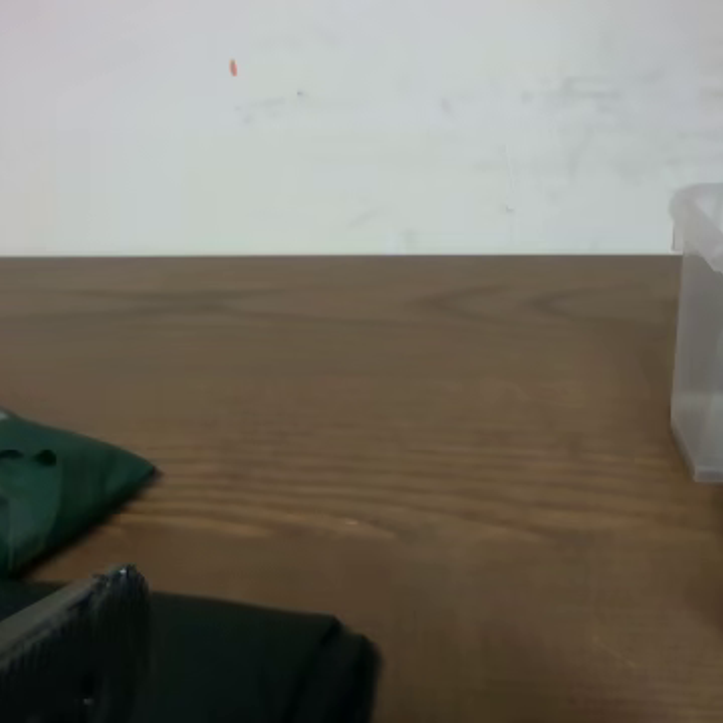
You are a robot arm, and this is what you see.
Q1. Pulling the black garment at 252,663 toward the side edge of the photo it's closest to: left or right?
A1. left

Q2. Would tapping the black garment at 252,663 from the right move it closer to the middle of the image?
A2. no

